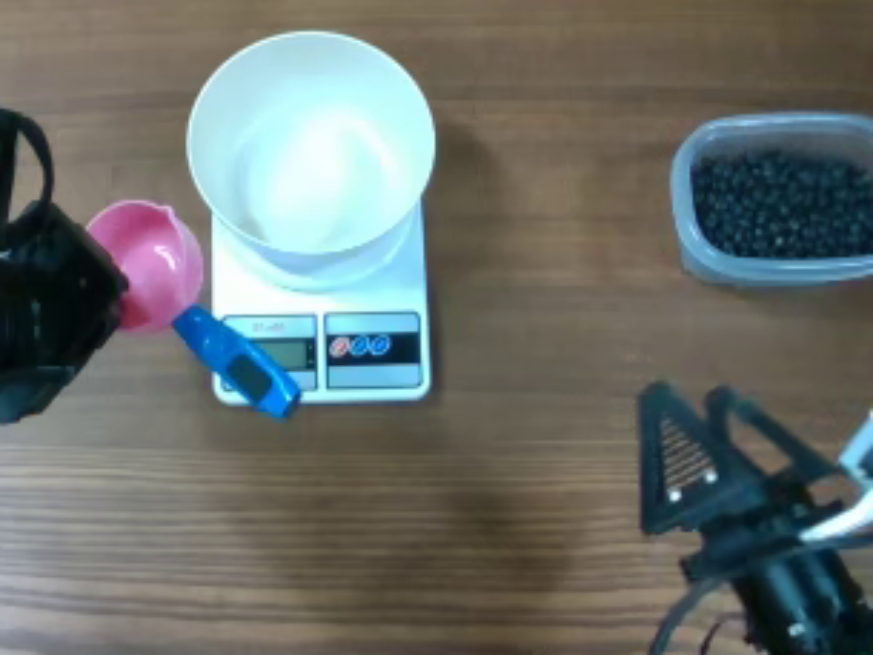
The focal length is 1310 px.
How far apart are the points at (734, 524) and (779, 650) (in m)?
0.077
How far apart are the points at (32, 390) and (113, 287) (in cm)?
6.9
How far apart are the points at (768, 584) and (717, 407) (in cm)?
13.3
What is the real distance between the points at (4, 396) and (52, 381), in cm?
2.6
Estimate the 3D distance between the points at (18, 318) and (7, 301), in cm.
1.0
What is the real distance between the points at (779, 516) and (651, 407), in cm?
8.7
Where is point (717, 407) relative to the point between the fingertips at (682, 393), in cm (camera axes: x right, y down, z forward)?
3.1, 0.9, 3.6
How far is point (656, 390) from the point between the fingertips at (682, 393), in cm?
5.2
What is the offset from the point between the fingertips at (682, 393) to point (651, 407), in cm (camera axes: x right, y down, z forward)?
-3.0, 0.7, -4.3
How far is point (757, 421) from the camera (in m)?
0.767
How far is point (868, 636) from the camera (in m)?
0.602
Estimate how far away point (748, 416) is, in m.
0.770
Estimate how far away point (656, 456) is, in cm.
69.5
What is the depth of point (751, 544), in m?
0.667
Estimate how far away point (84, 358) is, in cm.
66.5
